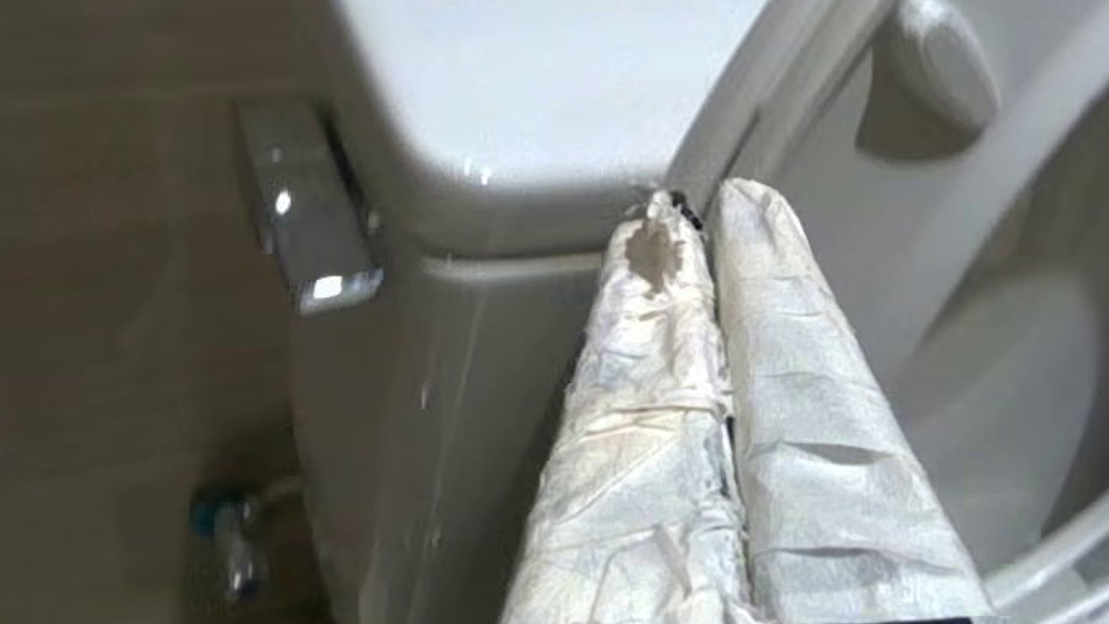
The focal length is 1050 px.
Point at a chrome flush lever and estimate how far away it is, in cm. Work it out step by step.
Position in the image: (309, 210)
Edge pixels: (259, 219), (346, 184)
Apparent span = sqrt((346 - 259)**2 + (219 - 184)**2) = 94 px
Actual span ~ 2.6 cm
Depth = focal length * actual span / apparent span = 1050 * 2.6 / 94 = 29.0 cm
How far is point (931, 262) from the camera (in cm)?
25.9
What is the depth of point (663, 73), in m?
0.298
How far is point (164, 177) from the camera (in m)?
0.544
